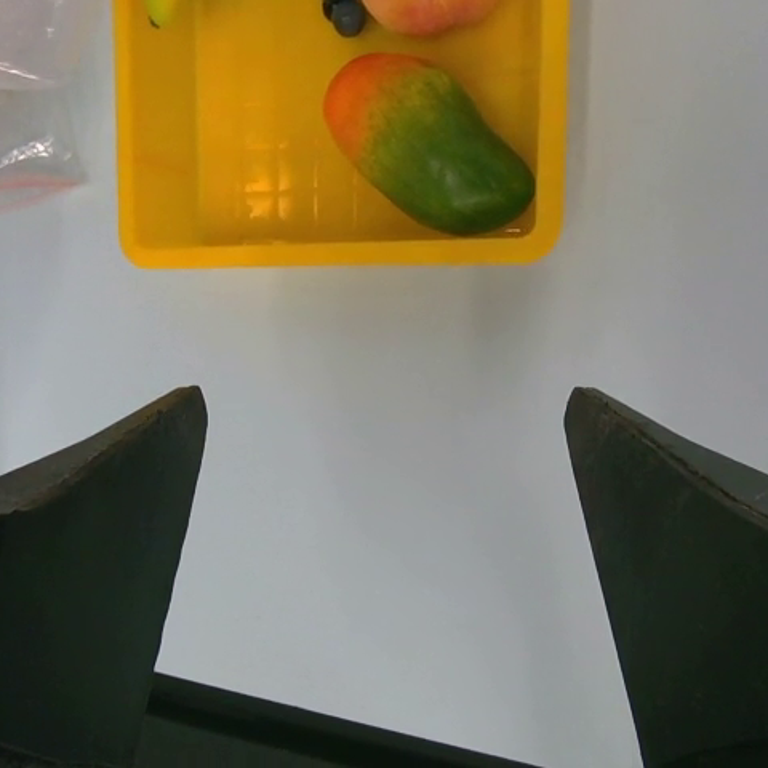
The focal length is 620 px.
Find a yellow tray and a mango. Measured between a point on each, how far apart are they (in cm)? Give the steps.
Yellow tray: at (343, 248), depth ≈ 31.2 cm
Mango: at (429, 144), depth ≈ 28.7 cm
Difference in the image plane ≈ 6.0 cm
Depth difference = 31.2 - 28.7 = 2.5 cm
Straight-line distance = sqrt(difference in the image plane^2 + depth difference^2) = sqrt(6.0^2 + 2.5^2) = 6.5 cm
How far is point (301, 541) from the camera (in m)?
0.422
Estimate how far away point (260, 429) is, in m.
0.433
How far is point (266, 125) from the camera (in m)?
0.379
